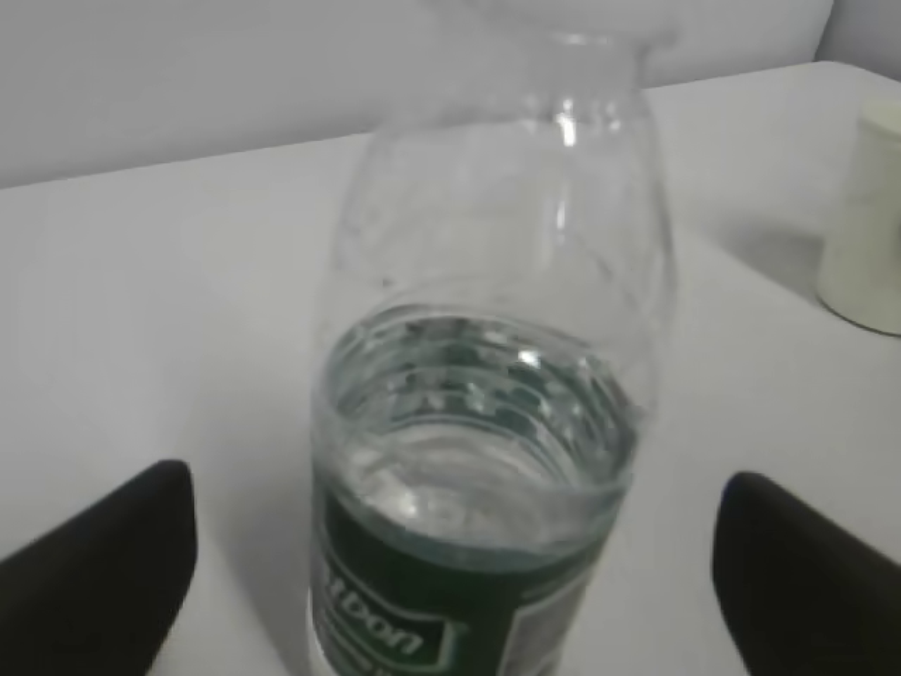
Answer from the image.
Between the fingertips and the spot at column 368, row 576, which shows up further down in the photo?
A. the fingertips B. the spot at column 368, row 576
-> B
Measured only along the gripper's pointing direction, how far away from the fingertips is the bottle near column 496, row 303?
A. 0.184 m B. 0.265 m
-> A
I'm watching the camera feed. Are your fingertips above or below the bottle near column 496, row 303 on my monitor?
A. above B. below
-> B
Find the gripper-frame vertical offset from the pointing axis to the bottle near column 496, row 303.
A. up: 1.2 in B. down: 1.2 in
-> B
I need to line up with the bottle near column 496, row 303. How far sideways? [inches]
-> Right: 0.7 in.
